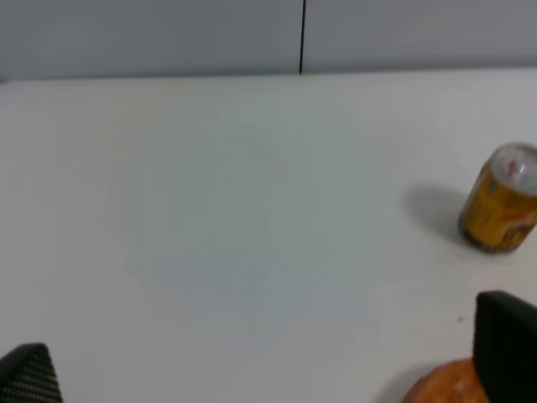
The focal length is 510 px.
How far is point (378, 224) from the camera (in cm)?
42.6
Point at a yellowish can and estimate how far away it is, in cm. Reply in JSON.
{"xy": [498, 216], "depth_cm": 37.5}
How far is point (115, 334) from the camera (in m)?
0.357
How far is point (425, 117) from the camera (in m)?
0.523
